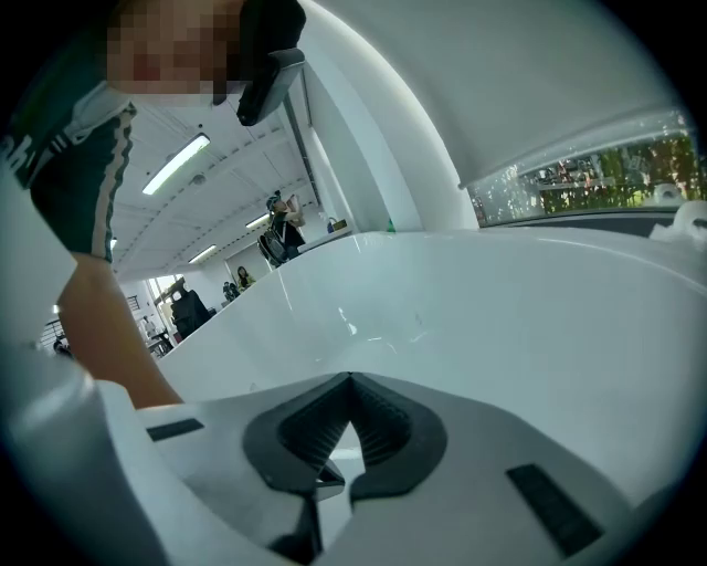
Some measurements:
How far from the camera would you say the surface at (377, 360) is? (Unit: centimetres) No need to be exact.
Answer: 61 cm.
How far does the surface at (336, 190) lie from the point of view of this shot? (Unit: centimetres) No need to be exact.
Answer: It's about 190 cm away.
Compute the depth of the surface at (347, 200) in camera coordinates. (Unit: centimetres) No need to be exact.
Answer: It's roughly 185 cm from the lens.
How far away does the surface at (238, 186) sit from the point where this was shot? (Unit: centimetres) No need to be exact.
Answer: Somewhere near 265 cm.
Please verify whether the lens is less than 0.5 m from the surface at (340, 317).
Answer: no
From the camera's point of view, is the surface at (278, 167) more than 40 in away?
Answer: yes
